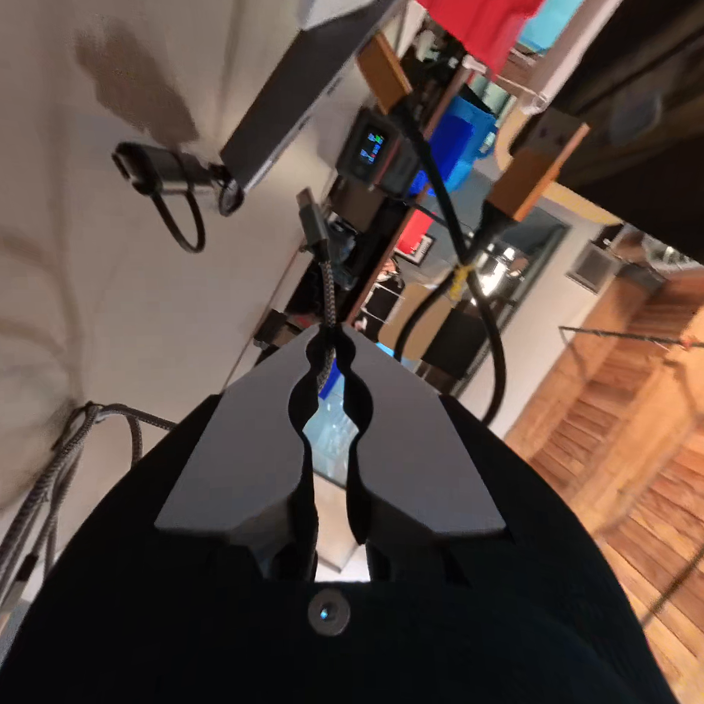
Is the hub located at (297, 98) farther from the camera than the spot at pixel (474, 465), or is it the other way around? hub located at (297, 98)
Could you figure out which of the spot at pixel (630, 408) and the spot at pixel (94, 517) is farther away? spot at pixel (630, 408)
For this image, determine the depth of the spot at pixel (444, 430). (Unit: meters) No need to be exact. Leave out the unit. 0.09
Can you tell me which is farther away, the spot at pixel (126, 494) or the spot at pixel (192, 643)? spot at pixel (126, 494)
Can you tell how far the spot at pixel (605, 495) is from the camera in meters? No need to be exact. Leave out the unit. 2.88
Tell me how far it is between the spot at pixel (474, 465) and the hub located at (297, 98). (Unit: meters) No need to be exact. Leave out the unit. 0.15
How far apart are the spot at pixel (94, 517) and the spot at pixel (192, 643) in real space, point to point in meters? No need to be exact. Leave out the unit. 0.03
